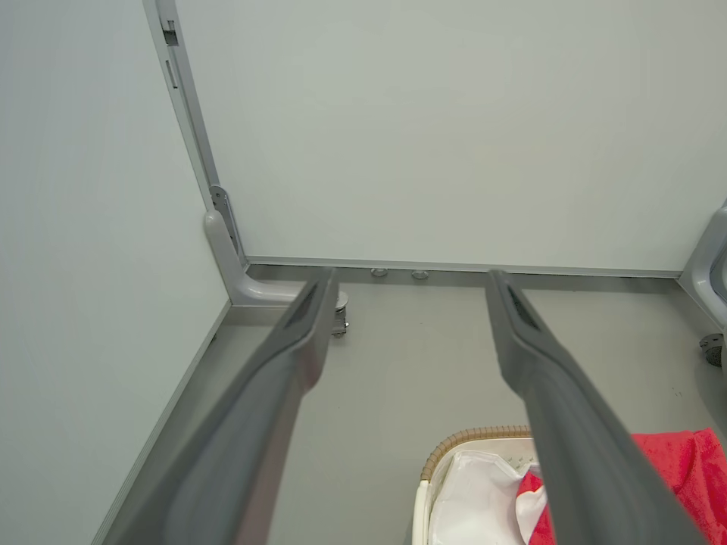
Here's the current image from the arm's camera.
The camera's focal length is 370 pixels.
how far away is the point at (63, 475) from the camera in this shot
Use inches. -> Maybe 14.3 in.
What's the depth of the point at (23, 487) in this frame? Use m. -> Around 0.323 m.
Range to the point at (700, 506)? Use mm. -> Its depth is about 295 mm.
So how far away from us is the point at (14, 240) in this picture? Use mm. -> Maybe 307 mm.
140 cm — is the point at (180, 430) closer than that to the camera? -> yes
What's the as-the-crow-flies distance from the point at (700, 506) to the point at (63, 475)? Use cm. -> About 58.5 cm apart.
